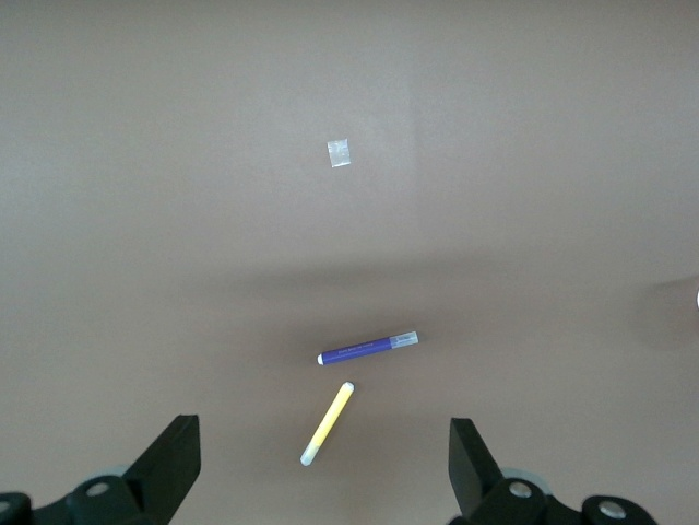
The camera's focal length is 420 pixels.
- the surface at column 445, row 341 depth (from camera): 0.551 metres.
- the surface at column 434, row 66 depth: 0.489 metres.
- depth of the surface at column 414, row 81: 0.493 metres.
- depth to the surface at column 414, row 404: 0.568 metres.
